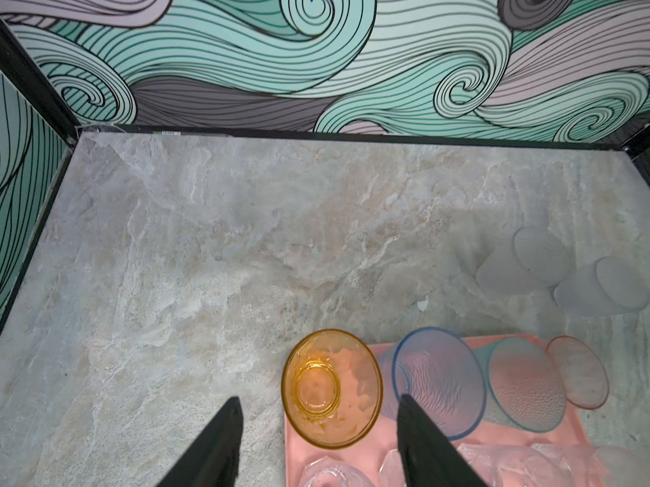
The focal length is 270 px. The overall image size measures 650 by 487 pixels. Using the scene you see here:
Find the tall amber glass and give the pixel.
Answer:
(330, 388)

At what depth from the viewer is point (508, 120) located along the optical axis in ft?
1.953

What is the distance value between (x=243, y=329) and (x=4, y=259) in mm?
367

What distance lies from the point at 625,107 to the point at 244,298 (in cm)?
84.8

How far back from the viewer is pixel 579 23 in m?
0.450

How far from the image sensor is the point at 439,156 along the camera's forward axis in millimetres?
556

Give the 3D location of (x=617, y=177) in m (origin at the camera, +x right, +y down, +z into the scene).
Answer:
(0.625, -0.133, 0.597)

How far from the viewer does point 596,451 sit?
0.362 metres

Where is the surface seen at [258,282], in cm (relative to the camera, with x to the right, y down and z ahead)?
(-9.8, 5.4, 40.0)

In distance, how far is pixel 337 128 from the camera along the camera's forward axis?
568 mm

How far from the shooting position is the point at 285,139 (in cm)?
52.4

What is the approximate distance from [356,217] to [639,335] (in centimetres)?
48.8

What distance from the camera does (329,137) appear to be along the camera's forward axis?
0.551 metres

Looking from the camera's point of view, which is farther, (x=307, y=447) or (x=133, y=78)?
(x=133, y=78)

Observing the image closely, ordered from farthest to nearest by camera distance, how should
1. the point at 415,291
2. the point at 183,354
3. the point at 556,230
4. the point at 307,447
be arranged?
the point at 556,230
the point at 415,291
the point at 183,354
the point at 307,447

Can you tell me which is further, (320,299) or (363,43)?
(363,43)

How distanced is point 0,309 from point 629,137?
4.126 feet

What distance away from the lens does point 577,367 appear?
13.73 inches
